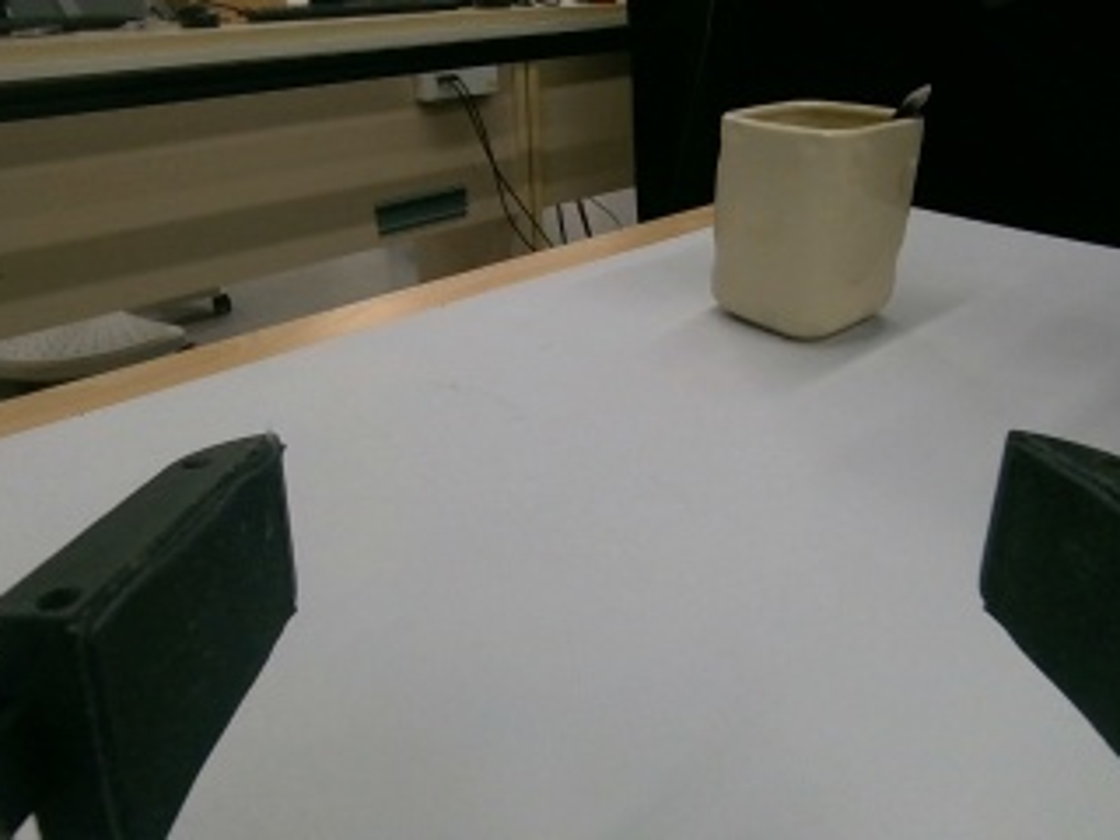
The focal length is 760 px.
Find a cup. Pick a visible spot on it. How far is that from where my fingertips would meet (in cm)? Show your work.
Where the fingertips would meet: at (618, 469), depth: about 11.4 cm
Cup: at (817, 162), depth: about 35.3 cm
Ahead = object depth - fingertip depth = 35.3 - 11.4 = 23.9 cm
Right of the fingertips: about 11.3 cm
Down from the fingertips: about -12.7 cm
Total distance = sqrt(ahead^2 + right^2 + down^2) = sqrt(23.9^2 + 11.3^2 + (-12.7)^2) = 29.3 cm
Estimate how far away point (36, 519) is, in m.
0.295
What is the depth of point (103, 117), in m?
1.167
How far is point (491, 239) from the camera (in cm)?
170.3
